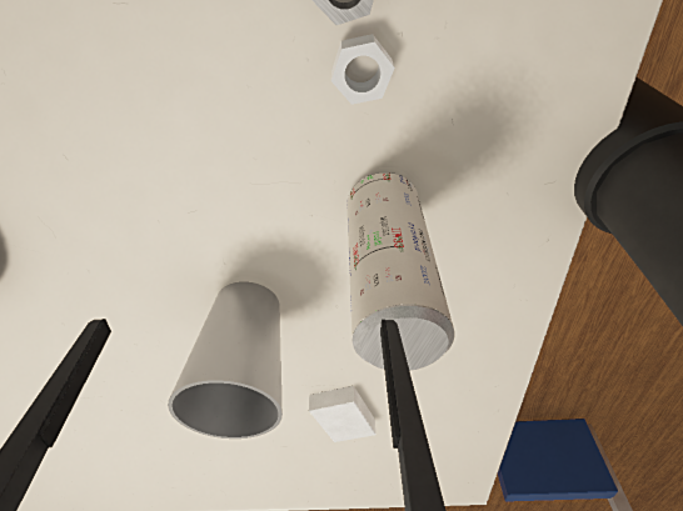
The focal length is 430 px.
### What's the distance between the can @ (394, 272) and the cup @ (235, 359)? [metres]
0.146 m

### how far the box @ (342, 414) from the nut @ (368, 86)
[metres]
0.364 m

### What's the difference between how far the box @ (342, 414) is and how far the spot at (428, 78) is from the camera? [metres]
0.224 m

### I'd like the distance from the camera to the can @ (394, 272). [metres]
0.226 m

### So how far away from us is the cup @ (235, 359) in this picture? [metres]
0.307 m

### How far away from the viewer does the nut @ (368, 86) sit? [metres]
0.257 m

